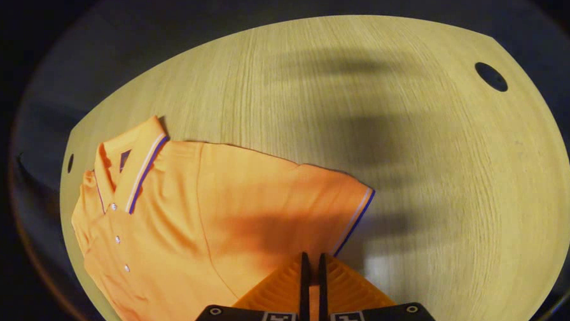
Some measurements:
[INFO] point-to-point distance the surface at 403,83–the shirt at 168,225: 25.3 cm
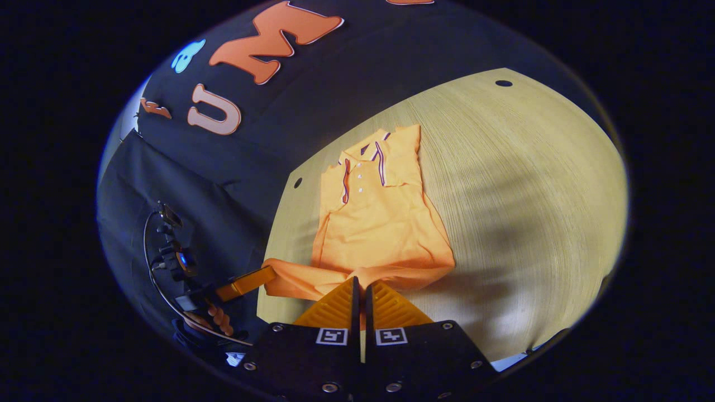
[INFO] point-to-point distance the surface at 466,115–the shirt at 380,223: 32.7 cm
